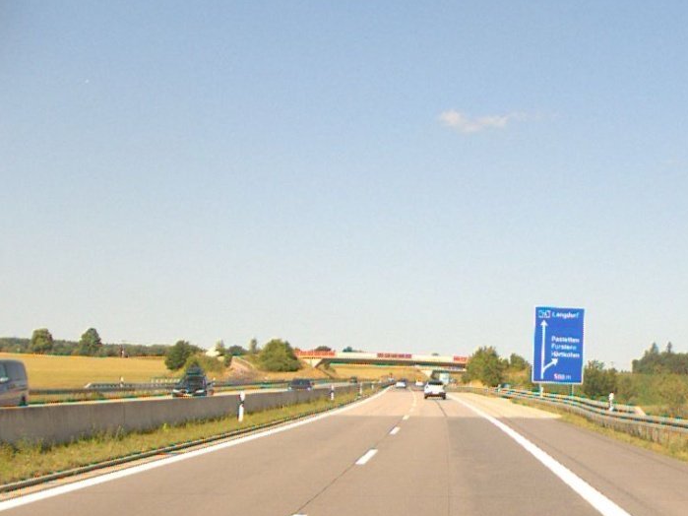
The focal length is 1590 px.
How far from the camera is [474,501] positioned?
65.8 feet

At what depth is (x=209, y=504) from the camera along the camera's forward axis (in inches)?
772

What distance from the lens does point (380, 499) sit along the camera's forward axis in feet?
67.9

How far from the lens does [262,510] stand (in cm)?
1871

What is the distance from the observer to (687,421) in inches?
1427

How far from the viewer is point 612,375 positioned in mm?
52945

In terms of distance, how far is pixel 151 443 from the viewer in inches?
1375

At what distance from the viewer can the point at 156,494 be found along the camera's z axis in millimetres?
21348
